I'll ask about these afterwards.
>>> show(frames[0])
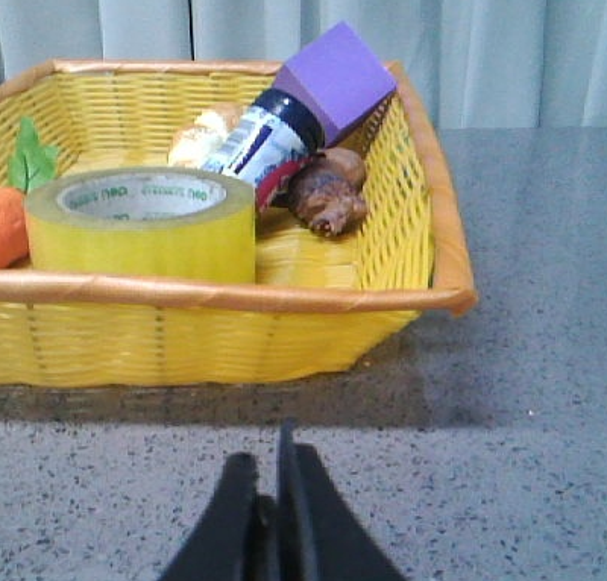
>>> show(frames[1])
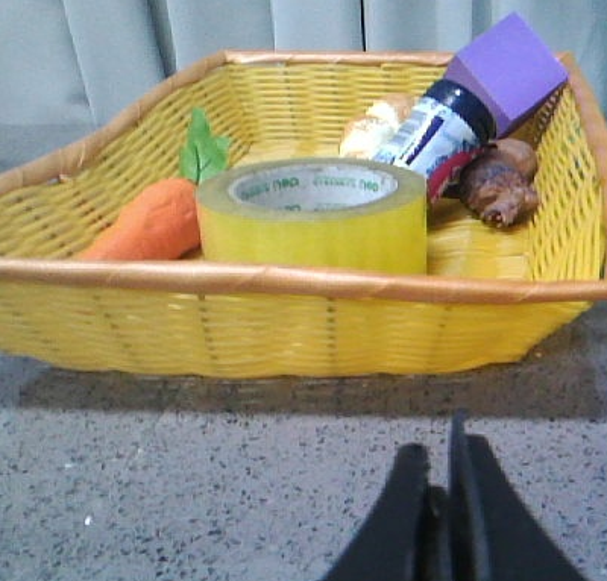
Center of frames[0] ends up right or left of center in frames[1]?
right

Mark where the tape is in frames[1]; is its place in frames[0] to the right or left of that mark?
left

